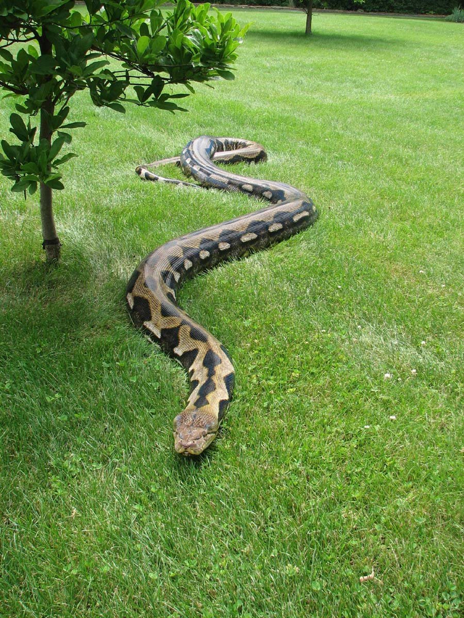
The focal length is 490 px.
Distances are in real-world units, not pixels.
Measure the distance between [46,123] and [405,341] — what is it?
12.4 feet

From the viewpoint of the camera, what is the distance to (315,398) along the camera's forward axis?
12.4 feet

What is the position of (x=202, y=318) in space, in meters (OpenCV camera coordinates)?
(-0.28, 0.09, 4.71)

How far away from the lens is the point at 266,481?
311 centimetres

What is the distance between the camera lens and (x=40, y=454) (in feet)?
10.7

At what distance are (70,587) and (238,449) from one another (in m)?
1.29

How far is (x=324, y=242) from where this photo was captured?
621 cm

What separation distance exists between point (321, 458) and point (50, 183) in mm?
2808

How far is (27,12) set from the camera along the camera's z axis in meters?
3.30

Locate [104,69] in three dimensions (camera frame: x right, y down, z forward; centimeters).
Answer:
(-99, -186, 380)

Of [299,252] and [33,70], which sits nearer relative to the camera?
[33,70]

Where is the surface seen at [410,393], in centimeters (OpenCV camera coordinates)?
(141, 67, 388)

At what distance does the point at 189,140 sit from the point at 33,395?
7269mm

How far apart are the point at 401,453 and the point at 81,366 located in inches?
100

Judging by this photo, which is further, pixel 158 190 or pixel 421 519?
pixel 158 190

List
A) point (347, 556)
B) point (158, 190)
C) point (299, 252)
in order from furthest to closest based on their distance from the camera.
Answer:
point (158, 190) → point (299, 252) → point (347, 556)

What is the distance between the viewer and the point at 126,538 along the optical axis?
2770 millimetres

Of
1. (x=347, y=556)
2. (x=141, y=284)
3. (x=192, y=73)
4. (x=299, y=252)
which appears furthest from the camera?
(x=299, y=252)

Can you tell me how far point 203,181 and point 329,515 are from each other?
6083mm

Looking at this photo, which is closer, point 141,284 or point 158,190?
point 141,284

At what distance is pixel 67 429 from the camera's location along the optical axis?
3.45m

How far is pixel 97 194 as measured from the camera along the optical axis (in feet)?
22.9

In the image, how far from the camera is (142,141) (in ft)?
30.8
